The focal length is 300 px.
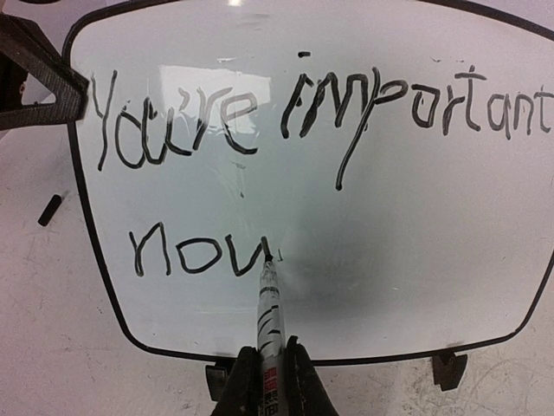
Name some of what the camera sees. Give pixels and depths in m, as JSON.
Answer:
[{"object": "whiteboard", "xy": [389, 243], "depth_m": 0.138}, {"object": "marker", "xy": [269, 303], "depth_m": 0.114}]

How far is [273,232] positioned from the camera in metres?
0.141

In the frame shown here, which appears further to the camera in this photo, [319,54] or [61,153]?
[61,153]

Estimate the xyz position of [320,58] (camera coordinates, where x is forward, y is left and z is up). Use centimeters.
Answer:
(11.2, -2.1, 6.3)

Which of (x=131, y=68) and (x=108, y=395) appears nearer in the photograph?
(x=131, y=68)

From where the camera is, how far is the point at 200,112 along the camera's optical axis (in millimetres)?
124

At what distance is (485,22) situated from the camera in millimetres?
96

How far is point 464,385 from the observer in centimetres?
16.7

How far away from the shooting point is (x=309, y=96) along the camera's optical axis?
0.118 m

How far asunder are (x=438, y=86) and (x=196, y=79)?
0.354 ft

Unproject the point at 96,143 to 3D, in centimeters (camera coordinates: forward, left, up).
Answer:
(13.3, 9.0, 3.4)

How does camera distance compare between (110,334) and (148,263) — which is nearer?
(148,263)

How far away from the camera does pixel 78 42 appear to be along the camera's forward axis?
111mm

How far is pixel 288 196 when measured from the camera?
0.440 feet

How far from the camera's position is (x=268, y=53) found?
11.3 cm

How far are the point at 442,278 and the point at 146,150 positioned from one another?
168 mm

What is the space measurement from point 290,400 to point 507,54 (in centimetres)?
16.9

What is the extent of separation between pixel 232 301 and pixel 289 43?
0.131m
